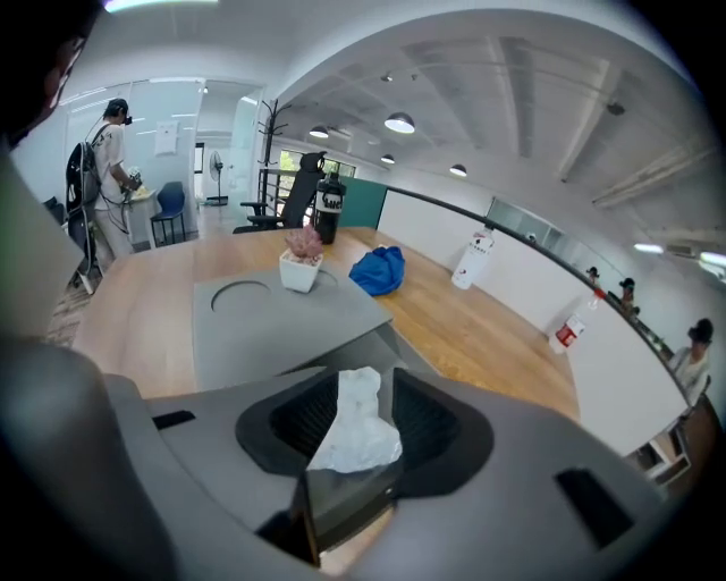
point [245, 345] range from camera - 14.6 centimeters
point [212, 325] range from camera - 15.1 centimeters
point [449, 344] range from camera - 29.1 centimeters
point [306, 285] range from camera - 23.1 centimeters
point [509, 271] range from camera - 47.6 centimeters
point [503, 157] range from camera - 359.6 centimeters
